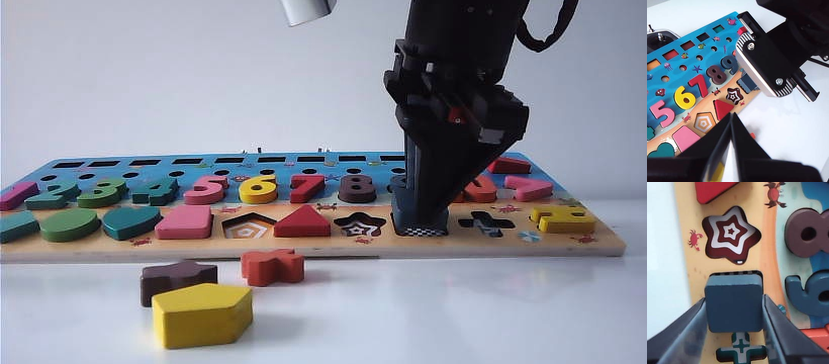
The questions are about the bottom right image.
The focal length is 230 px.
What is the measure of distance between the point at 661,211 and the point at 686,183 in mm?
23

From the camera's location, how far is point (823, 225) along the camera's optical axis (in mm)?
127

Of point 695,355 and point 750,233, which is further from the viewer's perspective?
point 750,233

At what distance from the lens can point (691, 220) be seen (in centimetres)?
13.4

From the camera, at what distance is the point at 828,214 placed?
12.6 cm

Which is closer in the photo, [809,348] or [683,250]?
[809,348]

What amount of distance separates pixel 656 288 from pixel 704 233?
4.7cm

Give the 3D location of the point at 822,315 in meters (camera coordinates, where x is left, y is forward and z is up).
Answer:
(-0.054, 0.148, -0.027)

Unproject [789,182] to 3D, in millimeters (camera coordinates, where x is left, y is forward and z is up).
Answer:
(-29, 127, 51)

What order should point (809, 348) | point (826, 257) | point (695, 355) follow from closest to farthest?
point (809, 348), point (695, 355), point (826, 257)

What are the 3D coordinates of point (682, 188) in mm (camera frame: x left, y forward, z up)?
(31, 128, 47)

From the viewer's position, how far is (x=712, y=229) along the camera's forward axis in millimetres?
140

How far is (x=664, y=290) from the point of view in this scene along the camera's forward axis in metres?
0.152

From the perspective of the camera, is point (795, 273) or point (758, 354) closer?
point (795, 273)

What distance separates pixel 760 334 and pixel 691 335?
80 millimetres

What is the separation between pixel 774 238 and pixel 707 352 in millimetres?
92

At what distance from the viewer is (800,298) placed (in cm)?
14.4

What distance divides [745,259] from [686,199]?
0.049 m

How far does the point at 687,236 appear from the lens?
13.7cm

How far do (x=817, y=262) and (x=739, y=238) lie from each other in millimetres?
51

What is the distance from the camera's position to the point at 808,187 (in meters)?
0.127

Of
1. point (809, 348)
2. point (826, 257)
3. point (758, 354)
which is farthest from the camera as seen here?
point (758, 354)

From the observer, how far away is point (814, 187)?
0.127 m
